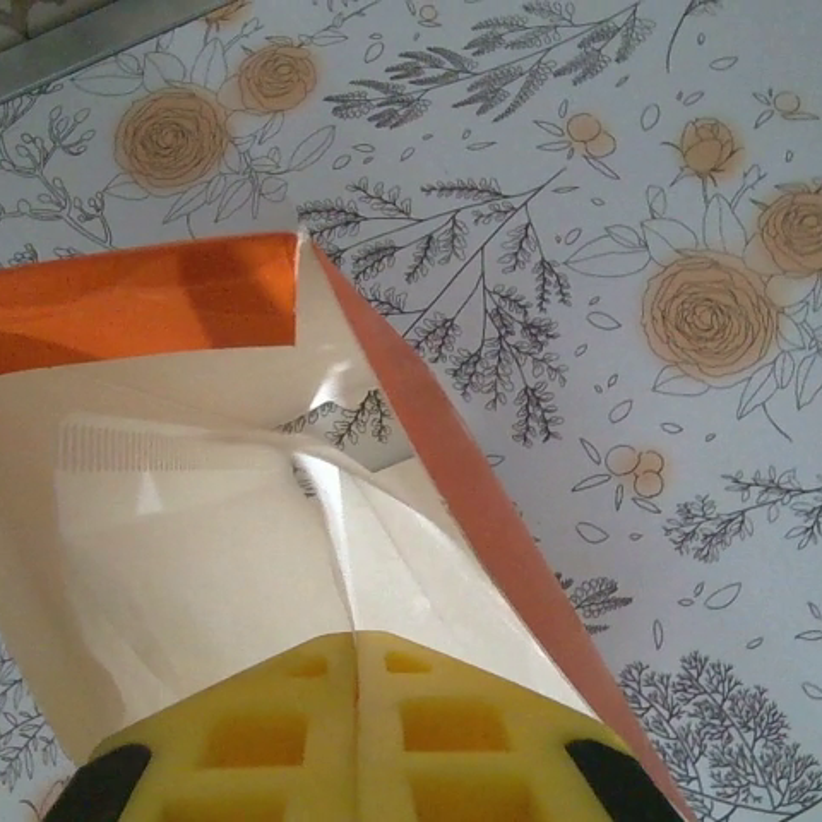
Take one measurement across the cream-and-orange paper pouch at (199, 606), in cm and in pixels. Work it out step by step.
Real size ≈ 14.6 cm
Edges: (38, 700), (477, 447)
Size in pixels = sqrt((477 - 38)^2 + (700 - 447)^2) = 507 px
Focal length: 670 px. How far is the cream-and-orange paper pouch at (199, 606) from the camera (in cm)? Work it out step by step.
Depth = focal length * real size / size in pixels = 670 * 14.6 / 507 = 19.3 cm
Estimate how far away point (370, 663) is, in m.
0.080
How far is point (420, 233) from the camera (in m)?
0.212
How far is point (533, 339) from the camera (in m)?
0.202
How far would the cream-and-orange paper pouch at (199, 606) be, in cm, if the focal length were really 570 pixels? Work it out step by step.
Depth = focal length * real size / size in pixels = 570 * 14.6 / 507 = 16.4 cm
